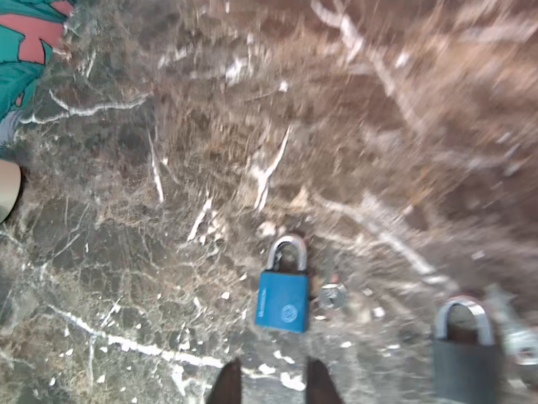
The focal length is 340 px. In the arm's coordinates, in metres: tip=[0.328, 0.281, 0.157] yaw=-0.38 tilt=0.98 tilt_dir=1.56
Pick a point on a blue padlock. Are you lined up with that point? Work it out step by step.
Blue padlock: pixel (282, 295)
Spot straight below the gripper: (378, 360)
Error right in the image ~ -0.057 m
Error up in the image ~ 0.038 m
Image right, in the arm's axes = (cos(yaw), sin(yaw)) = (cos(-0.38), sin(-0.38)) = (0.929, -0.371)
Image up, in the arm's axes = (-sin(yaw), cos(yaw)) = (0.371, 0.929)
Move = error right * image right + error up * image up = -0.057 * (0.929, -0.371) + 0.038 * (0.371, 0.929) = (-0.039, 0.056) m
Goal = tip + move = (0.328, 0.281) + (-0.039, 0.056) = (0.289, 0.337) m
Distance to move = sqrt((-0.039)**2 + 0.056**2) = 0.068 m
Lined up (within 0.02 m)? 0.068 >= 0.02, so no
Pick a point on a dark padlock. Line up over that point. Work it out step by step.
Dark padlock: pixel (465, 361)
Spot straight below the gripper: (378, 360)
Error right in the image ~ 0.047 m
Error up in the image ~ 0.001 m
Image right, in the arm's axes = (cos(yaw), sin(yaw)) = (cos(-0.38), sin(-0.38)) = (0.929, -0.371)
Image up, in the arm's axes = (-sin(yaw), cos(yaw)) = (0.371, 0.929)
Move = error right * image right + error up * image up = 0.047 * (0.929, -0.371) + 0.001 * (0.371, 0.929) = (0.044, -0.017) m
Goal = tip + move = (0.328, 0.281) + (0.044, -0.017) = (0.372, 0.264) m
Distance to move = sqrt(0.044**2 + (-0.017)**2) = 0.047 m
Already lined up (within 0.02 m)? 0.047 >= 0.02, so no
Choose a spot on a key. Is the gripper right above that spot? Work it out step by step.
Key: pixel (526, 348)
Spot straight below the gripper: (378, 360)
Error right in the image ~ 0.077 m
Error up in the image ~ 0.006 m
Image right, in the arm's axes = (cos(yaw), sin(yaw)) = (cos(-0.38), sin(-0.38)) = (0.929, -0.371)
Image up, in the arm's axes = (-sin(yaw), cos(yaw)) = (0.371, 0.929)
Move = error right * image right + error up * image up = 0.077 * (0.929, -0.371) + 0.006 * (0.371, 0.929) = (0.074, -0.023) m
Goal = tip + move = (0.328, 0.281) + (0.074, -0.023) = (0.402, 0.258) m
Distance to move = sqrt(0.074**2 + (-0.023)**2) = 0.077 m
Lined up (within 0.02 m)? 0.077 >= 0.02, so no
